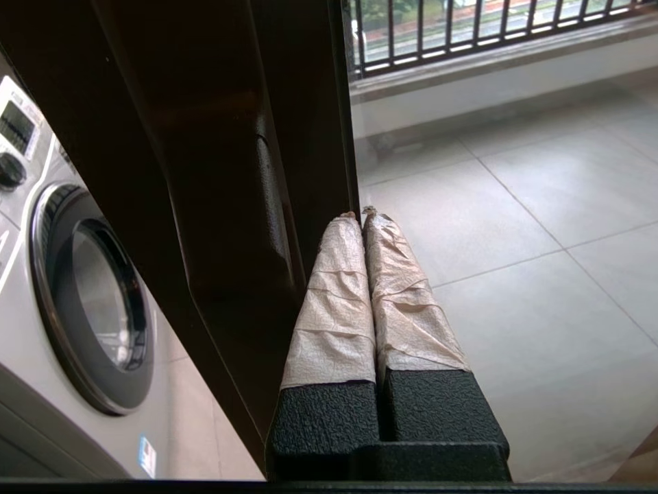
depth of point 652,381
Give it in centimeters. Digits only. 123.7
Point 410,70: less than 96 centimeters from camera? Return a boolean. false
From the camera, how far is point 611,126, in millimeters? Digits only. 2063
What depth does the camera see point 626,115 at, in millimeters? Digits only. 2095
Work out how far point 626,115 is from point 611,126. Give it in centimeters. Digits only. 11.6
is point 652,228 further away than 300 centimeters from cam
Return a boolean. false
